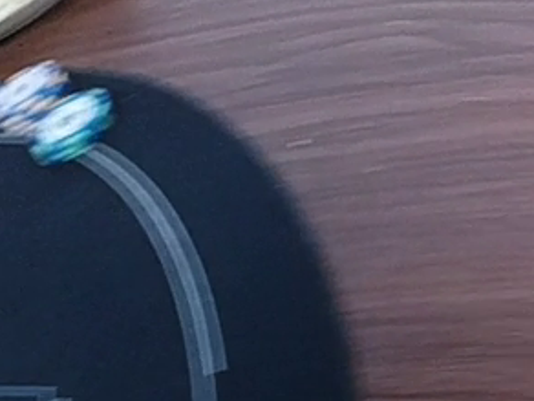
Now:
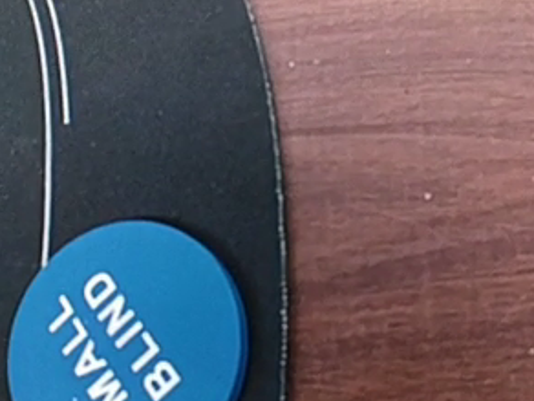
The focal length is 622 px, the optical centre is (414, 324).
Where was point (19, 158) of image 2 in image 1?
[180, 391]
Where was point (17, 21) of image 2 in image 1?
[166, 280]
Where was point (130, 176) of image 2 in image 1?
out of view
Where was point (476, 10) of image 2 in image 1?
[484, 308]
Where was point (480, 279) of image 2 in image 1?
out of view
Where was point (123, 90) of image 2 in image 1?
[253, 354]
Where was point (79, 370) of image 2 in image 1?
out of view
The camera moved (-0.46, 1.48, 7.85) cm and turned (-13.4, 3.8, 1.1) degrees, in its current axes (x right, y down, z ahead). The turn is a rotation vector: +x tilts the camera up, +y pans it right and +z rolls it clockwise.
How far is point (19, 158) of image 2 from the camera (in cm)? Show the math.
Match in image 1: (180, 391)
Lens distortion: too large to triangulate
Estimated depth ≈ 11.6 cm
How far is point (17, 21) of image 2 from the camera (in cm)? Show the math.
Match in image 1: (166, 280)
Lens distortion: too large to triangulate
Estimated depth ≈ 12.6 cm
